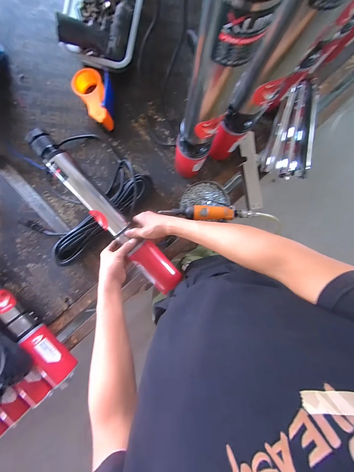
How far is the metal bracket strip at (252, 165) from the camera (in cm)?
57.9
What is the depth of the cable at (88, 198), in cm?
54.3
